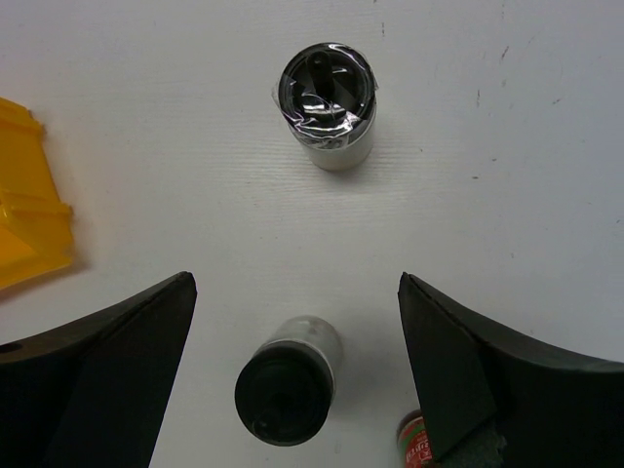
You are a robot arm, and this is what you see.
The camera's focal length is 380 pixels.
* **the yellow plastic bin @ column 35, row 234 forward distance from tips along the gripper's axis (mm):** 127
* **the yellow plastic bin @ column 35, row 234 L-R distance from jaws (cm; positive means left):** 23
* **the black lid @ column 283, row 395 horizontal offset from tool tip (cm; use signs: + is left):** 1
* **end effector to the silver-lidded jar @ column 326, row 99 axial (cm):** 13
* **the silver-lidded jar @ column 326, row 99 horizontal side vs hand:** right
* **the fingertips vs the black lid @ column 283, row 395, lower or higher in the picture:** higher
